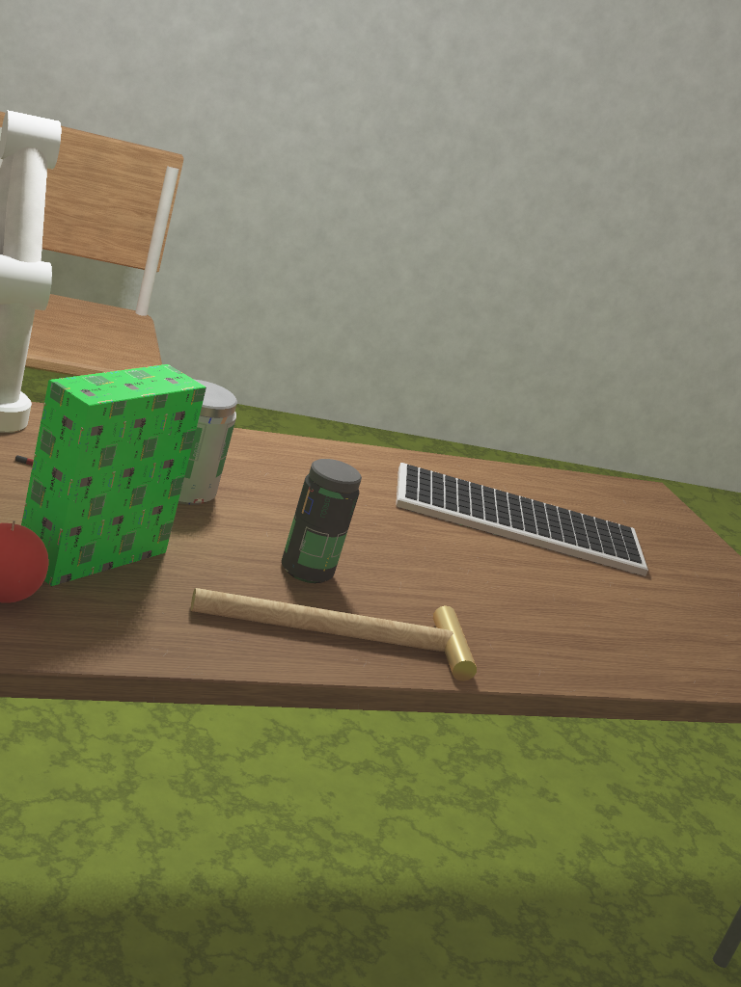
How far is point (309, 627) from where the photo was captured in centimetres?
135.0

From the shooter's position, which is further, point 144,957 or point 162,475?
point 144,957

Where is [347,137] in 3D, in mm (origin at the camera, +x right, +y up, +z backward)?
(-65, 1024, -3627)

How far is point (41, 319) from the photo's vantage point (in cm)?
281.2

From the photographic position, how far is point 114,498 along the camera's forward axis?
1308mm

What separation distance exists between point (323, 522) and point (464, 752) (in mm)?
1301

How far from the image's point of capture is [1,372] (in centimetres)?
155.4

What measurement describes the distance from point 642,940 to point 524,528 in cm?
93.2

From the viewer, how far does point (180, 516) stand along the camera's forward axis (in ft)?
4.967

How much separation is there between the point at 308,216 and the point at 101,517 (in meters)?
2.548

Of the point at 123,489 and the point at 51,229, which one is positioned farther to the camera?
the point at 51,229

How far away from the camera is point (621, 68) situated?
370.9 cm

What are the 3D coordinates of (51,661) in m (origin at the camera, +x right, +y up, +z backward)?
(-0.299, -0.158, -1.182)

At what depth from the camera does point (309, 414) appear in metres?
4.013

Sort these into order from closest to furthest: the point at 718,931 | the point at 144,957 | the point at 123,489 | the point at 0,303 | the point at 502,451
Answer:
the point at 123,489 → the point at 0,303 → the point at 144,957 → the point at 718,931 → the point at 502,451

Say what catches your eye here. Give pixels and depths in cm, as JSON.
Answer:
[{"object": "jar", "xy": [321, 520], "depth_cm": 141.6}, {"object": "box", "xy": [110, 467], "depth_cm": 128.1}]

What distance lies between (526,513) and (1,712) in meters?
1.092

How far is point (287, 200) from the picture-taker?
3.674 metres
